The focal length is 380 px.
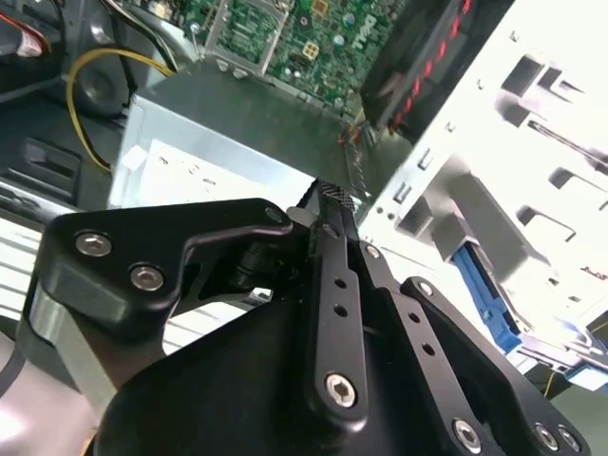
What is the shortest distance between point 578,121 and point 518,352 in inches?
8.35

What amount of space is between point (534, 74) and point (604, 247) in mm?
250

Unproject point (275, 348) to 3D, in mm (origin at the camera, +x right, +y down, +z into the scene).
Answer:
(-5, 25, 76)

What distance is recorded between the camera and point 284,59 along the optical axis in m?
0.308

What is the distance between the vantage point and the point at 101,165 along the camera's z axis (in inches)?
11.33

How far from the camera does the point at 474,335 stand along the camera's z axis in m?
0.101

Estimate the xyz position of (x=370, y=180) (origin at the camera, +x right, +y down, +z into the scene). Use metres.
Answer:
(0.043, -0.029, 0.237)

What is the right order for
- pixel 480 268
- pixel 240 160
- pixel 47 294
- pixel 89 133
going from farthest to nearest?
1. pixel 480 268
2. pixel 89 133
3. pixel 240 160
4. pixel 47 294

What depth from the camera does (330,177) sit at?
225 millimetres

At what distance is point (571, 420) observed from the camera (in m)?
1.693

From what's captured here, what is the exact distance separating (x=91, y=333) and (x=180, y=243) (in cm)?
2.5

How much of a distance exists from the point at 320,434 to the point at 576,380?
1.084 ft

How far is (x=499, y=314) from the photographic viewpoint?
292 mm

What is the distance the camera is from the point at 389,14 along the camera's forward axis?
289 mm

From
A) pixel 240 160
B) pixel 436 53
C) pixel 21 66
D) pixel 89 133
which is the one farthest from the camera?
pixel 89 133

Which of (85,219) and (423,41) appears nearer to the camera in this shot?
(85,219)

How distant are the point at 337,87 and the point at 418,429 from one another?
296 mm

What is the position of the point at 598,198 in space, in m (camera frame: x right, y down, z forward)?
(0.292, -0.028, 0.366)

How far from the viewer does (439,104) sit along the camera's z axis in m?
0.179

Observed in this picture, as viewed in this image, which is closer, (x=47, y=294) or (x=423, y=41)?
(x=47, y=294)

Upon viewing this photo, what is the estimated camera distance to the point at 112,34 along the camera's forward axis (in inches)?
12.28

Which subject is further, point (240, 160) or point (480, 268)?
point (480, 268)

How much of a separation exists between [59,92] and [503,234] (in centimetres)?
38.4
